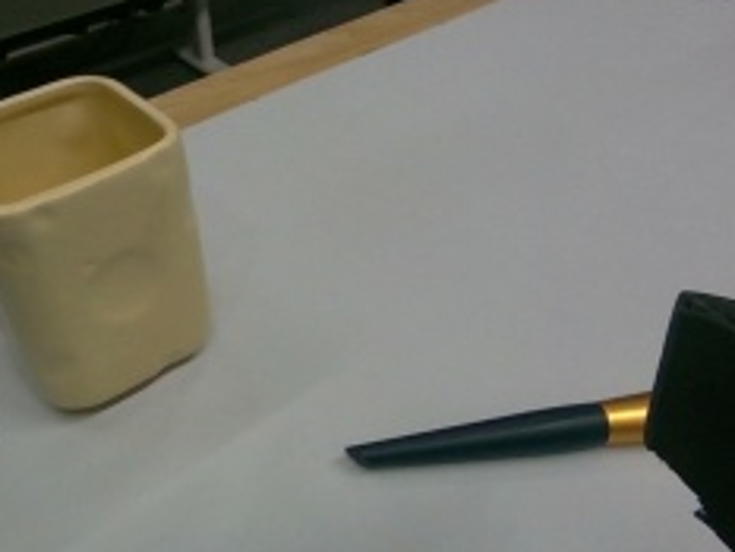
Prompt: Depth estimate for the brush at pixel column 499, row 430, please.
Response: 274 millimetres

Prompt: Which of the point at column 547, row 291 and the point at column 477, row 146 is at the greater distance from the camera?
Response: the point at column 477, row 146

Prompt: Now determine: the point at column 326, row 484 or the point at column 638, row 253, which is farther from the camera?
Response: the point at column 638, row 253

Prompt: Verify: the point at column 146, row 89 has smaller depth from the camera than the point at column 184, row 165. Answer yes or no.
Response: no

Prompt: What depth would a depth sensor at the camera report for the point at column 531, row 250?
Response: 378 millimetres

Prompt: Straight-line distance, the brush at pixel column 499, row 430 to the point at column 477, row 146?
Response: 232 millimetres

